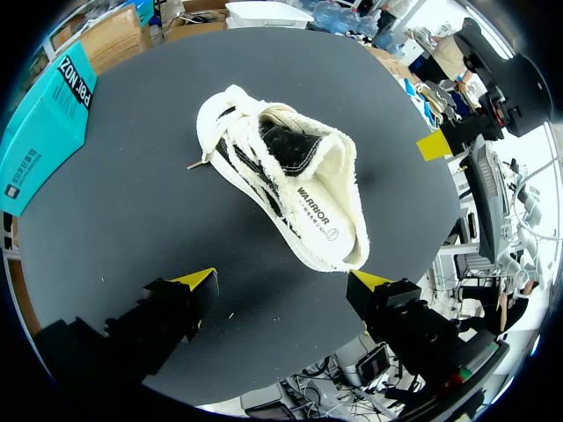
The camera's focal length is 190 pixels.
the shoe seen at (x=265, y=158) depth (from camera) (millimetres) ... 129
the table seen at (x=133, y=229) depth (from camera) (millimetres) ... 169
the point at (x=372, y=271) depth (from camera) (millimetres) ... 237
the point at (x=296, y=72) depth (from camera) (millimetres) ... 287
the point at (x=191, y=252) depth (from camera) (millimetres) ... 185
